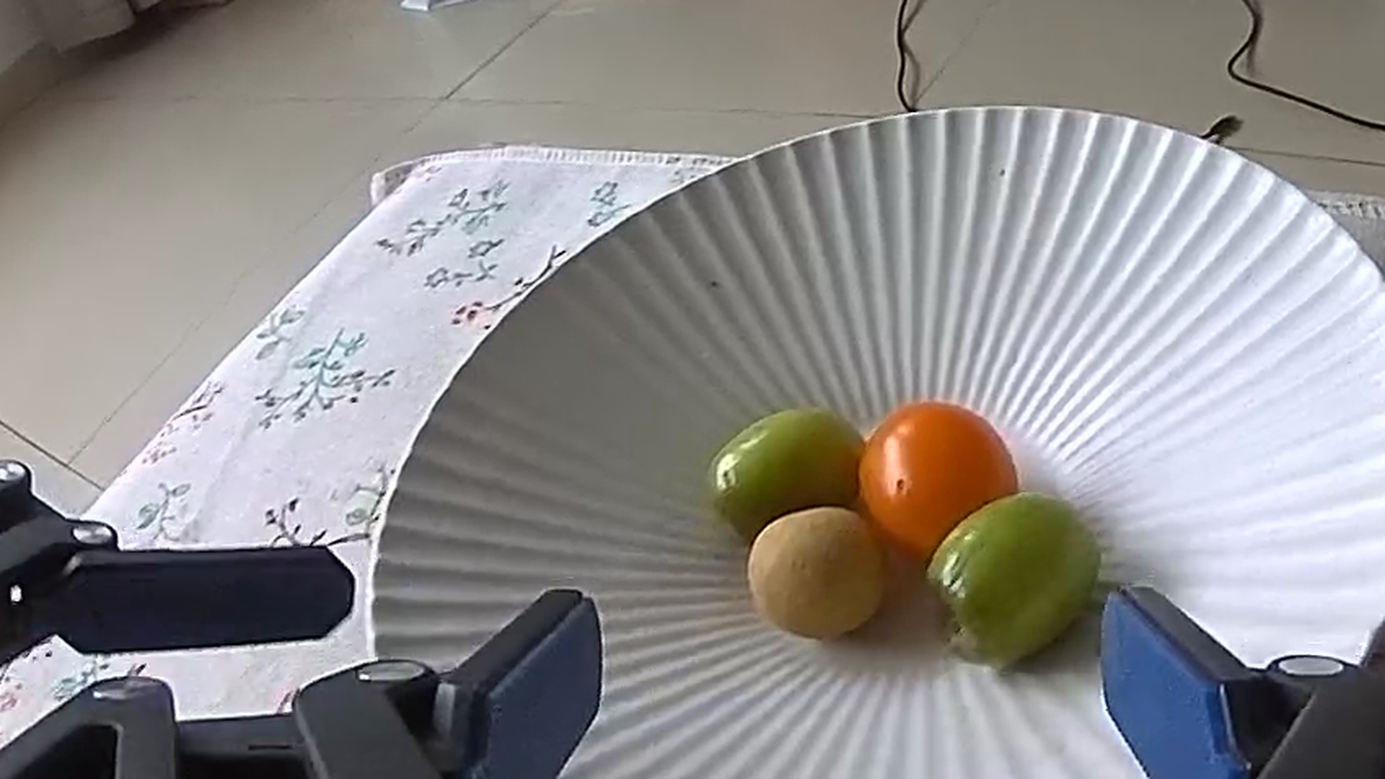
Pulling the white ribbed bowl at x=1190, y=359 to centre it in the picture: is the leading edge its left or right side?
left

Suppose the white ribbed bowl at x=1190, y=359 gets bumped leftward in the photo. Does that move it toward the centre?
yes

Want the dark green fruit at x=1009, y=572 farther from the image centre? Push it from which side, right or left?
left

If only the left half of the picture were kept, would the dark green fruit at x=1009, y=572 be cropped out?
yes

